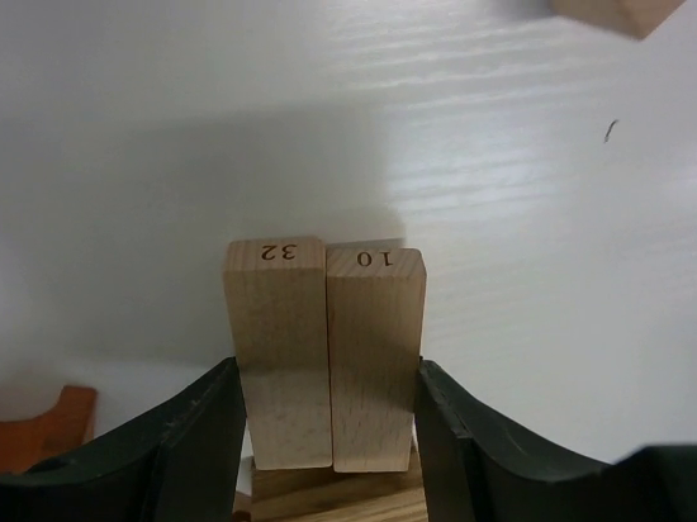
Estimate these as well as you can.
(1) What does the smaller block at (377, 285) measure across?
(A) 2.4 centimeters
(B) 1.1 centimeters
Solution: (A) 2.4 centimeters
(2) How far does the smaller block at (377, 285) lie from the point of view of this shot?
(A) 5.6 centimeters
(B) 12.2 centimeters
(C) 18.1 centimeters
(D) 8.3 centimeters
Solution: (B) 12.2 centimeters
